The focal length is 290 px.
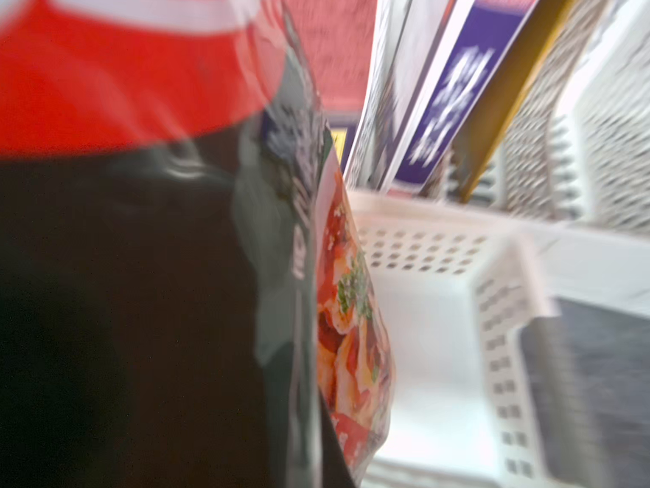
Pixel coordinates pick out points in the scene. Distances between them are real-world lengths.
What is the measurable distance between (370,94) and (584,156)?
10.28 inches

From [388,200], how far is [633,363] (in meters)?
0.23

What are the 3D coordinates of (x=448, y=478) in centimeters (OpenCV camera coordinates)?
(8.8, 15.8, 22.0)

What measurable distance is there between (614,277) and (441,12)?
0.742 ft

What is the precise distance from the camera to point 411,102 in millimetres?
224

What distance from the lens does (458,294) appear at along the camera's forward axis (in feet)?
0.93

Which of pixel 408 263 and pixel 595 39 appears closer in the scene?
pixel 408 263

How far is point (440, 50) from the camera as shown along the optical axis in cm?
17.9

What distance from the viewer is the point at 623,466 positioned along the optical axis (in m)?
0.23

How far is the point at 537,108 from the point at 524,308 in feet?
0.66

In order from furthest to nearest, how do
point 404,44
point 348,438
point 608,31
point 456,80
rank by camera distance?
point 608,31 > point 404,44 > point 456,80 > point 348,438

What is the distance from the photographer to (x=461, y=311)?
10.95 inches

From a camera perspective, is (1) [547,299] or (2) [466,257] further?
(2) [466,257]

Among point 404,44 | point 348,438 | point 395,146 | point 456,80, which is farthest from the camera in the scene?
point 404,44

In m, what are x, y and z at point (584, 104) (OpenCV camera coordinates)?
(0.312, -0.158, 0.375)

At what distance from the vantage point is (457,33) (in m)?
0.17

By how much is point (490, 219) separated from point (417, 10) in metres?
0.17

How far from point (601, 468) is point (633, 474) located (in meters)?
0.11

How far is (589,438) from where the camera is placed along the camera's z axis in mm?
163

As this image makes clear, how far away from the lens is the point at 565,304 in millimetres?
282

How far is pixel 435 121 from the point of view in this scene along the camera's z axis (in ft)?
0.68

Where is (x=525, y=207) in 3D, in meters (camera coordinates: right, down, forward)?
(0.182, -0.031, 0.282)
